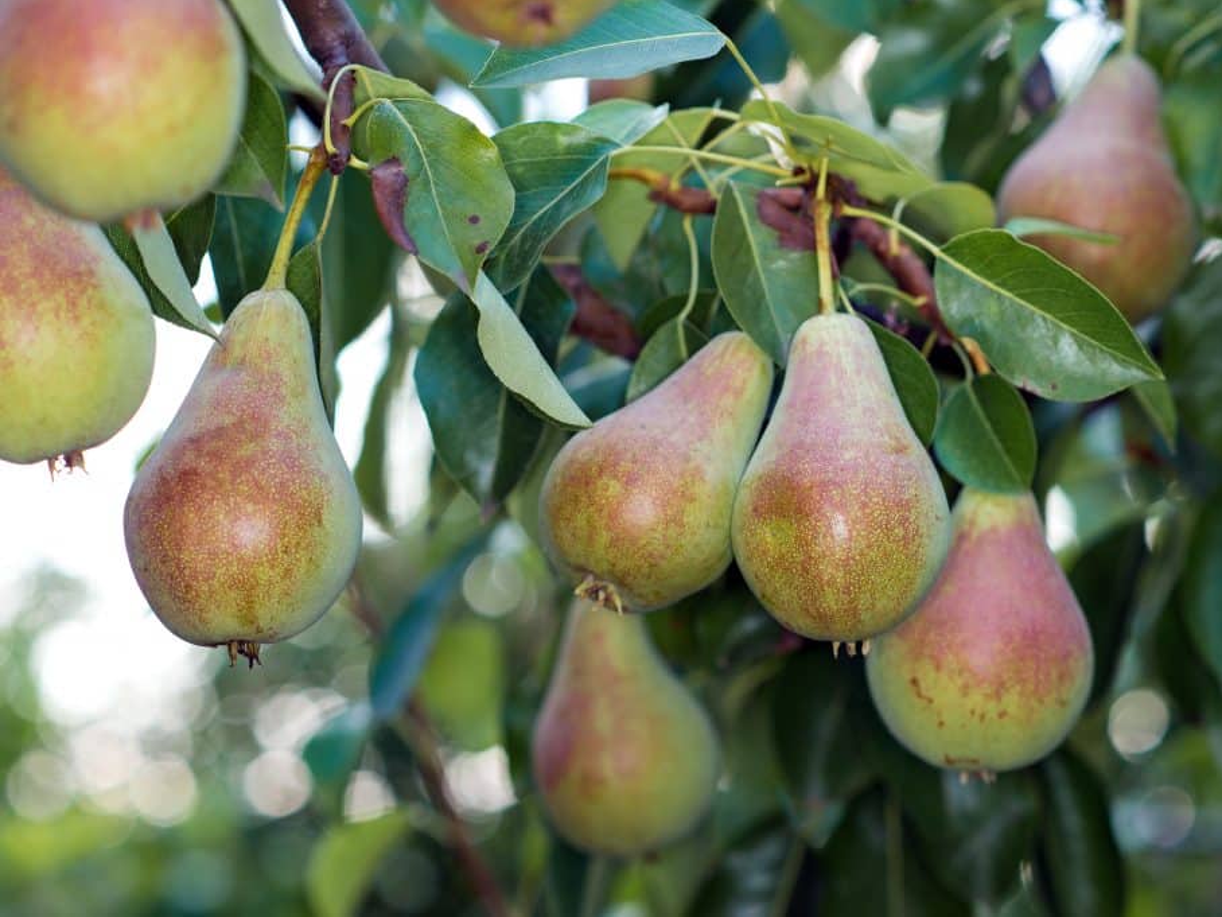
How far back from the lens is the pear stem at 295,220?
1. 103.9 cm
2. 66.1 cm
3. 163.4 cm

2.

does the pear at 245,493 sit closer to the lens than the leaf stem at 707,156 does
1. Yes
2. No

1.

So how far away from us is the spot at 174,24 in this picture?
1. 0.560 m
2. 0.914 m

1.

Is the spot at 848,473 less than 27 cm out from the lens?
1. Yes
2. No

2.

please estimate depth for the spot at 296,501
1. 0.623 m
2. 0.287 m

1.

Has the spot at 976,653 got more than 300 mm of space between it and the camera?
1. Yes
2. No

1.

